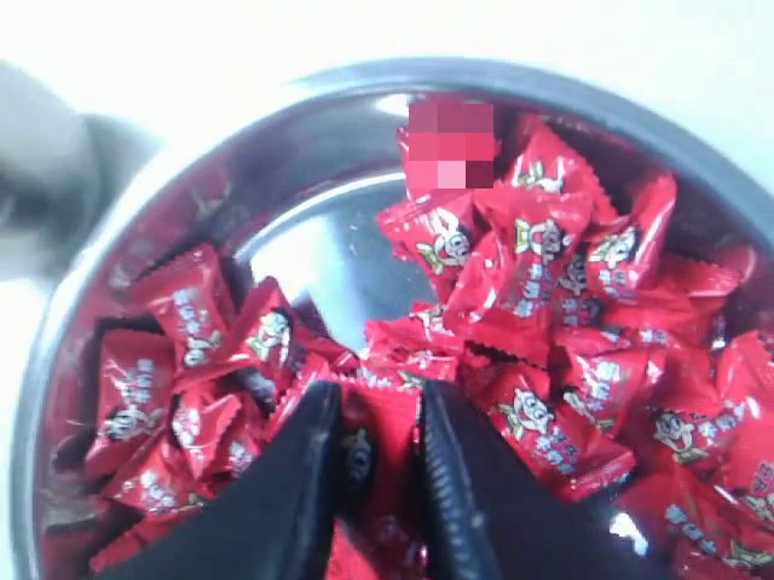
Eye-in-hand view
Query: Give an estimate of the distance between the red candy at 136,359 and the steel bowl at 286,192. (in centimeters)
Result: 7.0 cm
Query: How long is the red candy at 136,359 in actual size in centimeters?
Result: 4.0 cm
